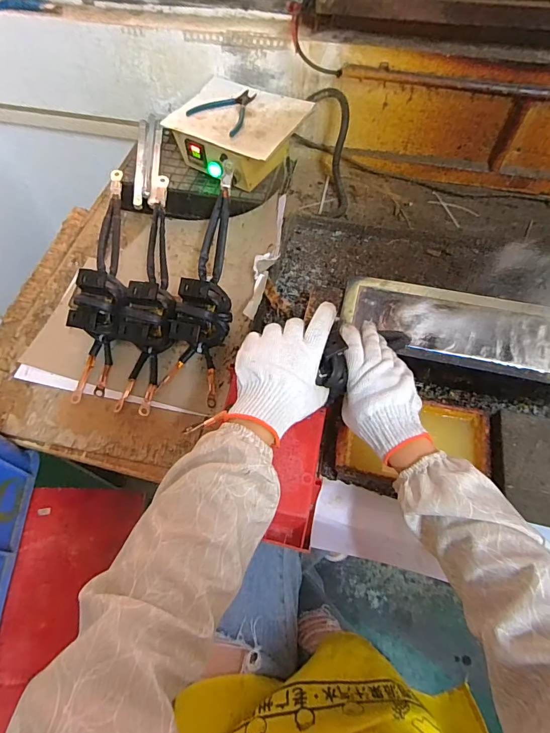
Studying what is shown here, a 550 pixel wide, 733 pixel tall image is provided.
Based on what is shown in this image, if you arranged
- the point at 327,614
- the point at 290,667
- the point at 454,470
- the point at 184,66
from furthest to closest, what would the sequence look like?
1. the point at 184,66
2. the point at 327,614
3. the point at 290,667
4. the point at 454,470

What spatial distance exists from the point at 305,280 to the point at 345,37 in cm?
46.6

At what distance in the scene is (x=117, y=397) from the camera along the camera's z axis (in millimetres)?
681

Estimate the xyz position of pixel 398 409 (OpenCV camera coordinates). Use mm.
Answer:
(137, 48, 445)

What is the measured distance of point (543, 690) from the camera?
0.277m

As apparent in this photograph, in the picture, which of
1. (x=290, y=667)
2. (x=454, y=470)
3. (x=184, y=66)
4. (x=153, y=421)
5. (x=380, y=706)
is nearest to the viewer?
(x=454, y=470)

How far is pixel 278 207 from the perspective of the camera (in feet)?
2.425

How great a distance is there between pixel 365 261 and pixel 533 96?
43.2 cm

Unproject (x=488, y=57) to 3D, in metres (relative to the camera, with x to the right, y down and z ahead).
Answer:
(0.388, -0.561, 0.726)

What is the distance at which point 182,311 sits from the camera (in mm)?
664

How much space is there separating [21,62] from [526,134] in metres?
1.142

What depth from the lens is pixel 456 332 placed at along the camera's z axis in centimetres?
60.2

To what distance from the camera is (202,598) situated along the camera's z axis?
303 mm

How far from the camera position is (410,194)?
893mm

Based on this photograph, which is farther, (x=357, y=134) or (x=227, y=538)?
(x=357, y=134)

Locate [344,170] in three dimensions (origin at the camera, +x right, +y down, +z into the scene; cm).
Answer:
(16.0, -45.2, 92.1)

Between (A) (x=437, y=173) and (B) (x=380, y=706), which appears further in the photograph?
(A) (x=437, y=173)

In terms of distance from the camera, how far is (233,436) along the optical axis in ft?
1.176

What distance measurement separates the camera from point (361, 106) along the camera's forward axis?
0.841 metres

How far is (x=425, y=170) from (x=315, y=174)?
0.815ft

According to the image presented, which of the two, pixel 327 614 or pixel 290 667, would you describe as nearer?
pixel 290 667

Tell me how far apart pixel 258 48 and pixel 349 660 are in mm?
1052

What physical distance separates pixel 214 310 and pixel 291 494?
13.13 inches
